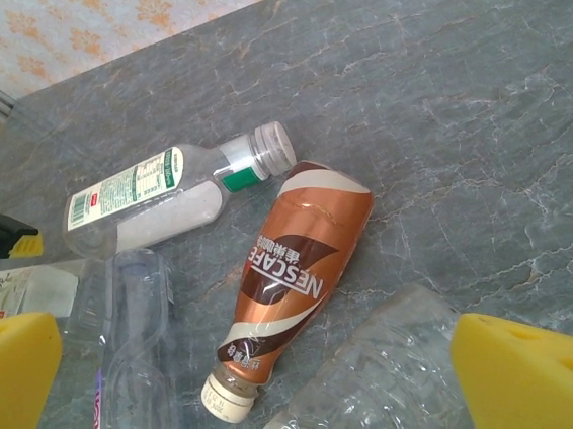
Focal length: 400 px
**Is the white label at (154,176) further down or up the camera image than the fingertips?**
Up.

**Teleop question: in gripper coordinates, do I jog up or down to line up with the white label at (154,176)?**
Down.

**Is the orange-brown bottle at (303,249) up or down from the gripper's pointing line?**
Down.

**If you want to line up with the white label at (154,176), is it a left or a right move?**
Left.

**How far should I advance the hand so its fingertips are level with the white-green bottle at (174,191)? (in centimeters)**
About 20.1 centimeters.

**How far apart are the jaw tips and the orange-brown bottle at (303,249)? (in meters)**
About 0.138 meters.

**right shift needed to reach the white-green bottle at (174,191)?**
No.

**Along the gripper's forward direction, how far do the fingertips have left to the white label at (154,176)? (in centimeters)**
About 21.6 centimeters.

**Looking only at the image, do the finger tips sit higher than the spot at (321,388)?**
Yes.

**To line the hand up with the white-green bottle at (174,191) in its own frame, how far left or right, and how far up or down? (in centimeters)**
Left by 6.1 centimeters, down by 6.6 centimeters.

